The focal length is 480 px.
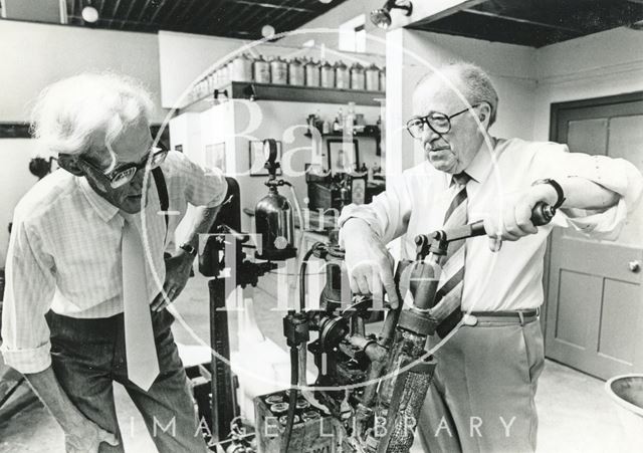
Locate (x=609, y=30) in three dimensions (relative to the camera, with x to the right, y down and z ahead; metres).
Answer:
(1.52, -1.03, 2.52)

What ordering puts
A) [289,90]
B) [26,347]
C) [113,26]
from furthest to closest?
[113,26]
[289,90]
[26,347]

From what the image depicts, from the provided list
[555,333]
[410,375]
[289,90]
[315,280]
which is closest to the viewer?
[410,375]

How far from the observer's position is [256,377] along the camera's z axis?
2.55m

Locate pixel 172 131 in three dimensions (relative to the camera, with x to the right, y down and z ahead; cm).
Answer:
(-244, -156, 783)

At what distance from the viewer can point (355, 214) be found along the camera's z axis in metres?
1.48

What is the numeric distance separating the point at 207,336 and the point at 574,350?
10.00ft

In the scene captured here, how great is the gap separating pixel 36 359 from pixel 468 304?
126 cm

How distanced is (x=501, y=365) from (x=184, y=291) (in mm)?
5198

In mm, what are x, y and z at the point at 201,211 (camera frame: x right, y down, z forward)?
(-488, -61, 1946)

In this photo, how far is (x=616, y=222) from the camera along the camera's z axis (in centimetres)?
118

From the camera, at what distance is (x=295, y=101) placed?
18.1ft

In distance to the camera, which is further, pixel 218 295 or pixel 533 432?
pixel 218 295

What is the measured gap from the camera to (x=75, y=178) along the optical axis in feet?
4.50

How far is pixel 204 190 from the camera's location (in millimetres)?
1803

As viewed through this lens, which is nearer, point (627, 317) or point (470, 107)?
point (470, 107)

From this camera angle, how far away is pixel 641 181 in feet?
3.74

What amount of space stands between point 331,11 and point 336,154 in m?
3.25

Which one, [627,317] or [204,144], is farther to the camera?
[204,144]

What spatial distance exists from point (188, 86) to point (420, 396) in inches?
242

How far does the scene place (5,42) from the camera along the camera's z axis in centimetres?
511

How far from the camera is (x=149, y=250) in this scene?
60.7 inches

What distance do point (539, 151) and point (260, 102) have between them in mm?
4245
